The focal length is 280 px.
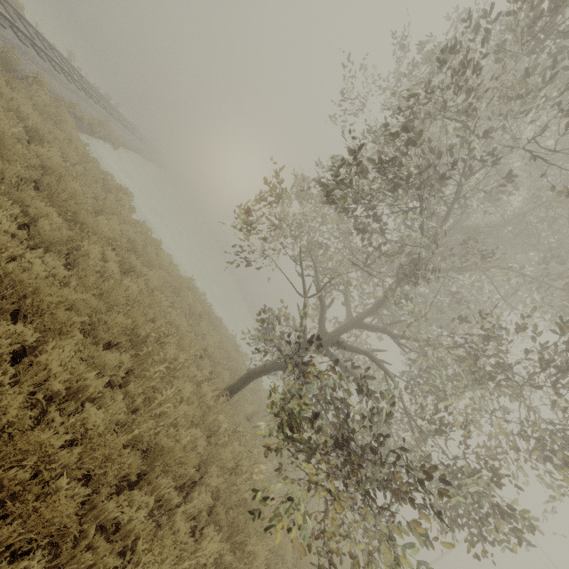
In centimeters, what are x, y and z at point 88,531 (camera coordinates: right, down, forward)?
(-223, 281, 324)

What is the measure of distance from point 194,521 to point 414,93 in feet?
27.1

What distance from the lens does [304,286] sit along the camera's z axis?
27.0 ft

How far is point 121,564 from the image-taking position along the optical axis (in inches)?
137

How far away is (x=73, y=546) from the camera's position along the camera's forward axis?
3.15m

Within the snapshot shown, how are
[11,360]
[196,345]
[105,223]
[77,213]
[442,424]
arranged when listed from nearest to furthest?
[11,360]
[442,424]
[77,213]
[105,223]
[196,345]

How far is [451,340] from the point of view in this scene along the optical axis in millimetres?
11430

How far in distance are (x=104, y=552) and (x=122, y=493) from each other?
70cm

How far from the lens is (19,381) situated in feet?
11.8

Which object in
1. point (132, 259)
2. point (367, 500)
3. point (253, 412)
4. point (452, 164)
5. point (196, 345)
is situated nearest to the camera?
point (367, 500)

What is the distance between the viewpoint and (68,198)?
666 centimetres

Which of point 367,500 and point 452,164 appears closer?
point 367,500

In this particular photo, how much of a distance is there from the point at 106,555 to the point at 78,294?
4.01 m

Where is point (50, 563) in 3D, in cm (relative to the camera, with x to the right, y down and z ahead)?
(-236, 281, 287)

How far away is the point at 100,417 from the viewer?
4.13m

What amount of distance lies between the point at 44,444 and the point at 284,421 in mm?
3624

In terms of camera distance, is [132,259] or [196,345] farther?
[196,345]

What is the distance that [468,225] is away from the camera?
10.4 meters

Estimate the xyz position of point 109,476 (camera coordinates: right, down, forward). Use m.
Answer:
(-2.30, 2.52, 3.74)

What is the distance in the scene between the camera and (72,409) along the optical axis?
13.1ft

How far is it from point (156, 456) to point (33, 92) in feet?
38.0

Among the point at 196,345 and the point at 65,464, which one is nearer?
the point at 65,464
